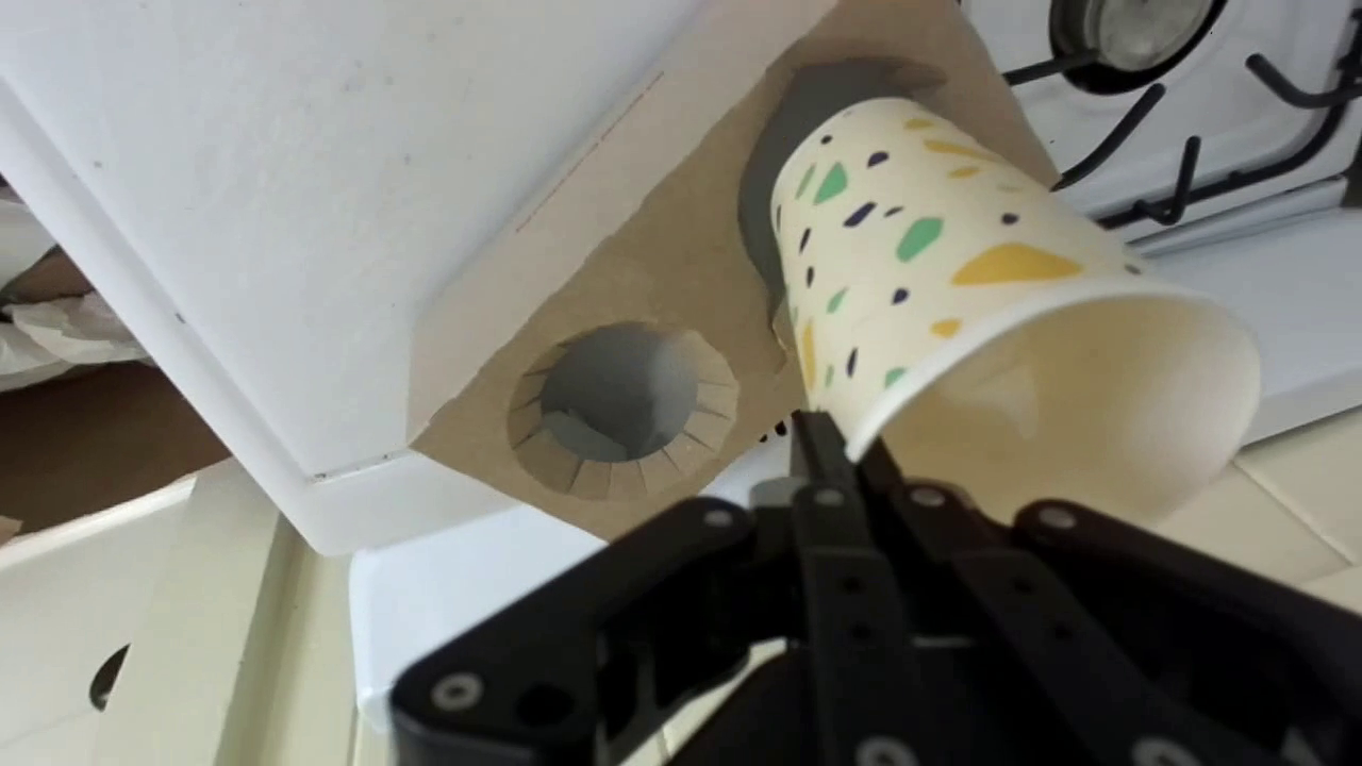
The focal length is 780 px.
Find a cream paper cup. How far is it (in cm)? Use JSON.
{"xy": [926, 267], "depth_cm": 15.7}
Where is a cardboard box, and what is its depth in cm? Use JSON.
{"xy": [692, 267], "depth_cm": 24.9}
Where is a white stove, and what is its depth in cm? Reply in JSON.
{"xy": [1245, 144], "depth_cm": 42.4}
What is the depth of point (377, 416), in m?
0.349
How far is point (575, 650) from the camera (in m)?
0.092
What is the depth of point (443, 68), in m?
0.269
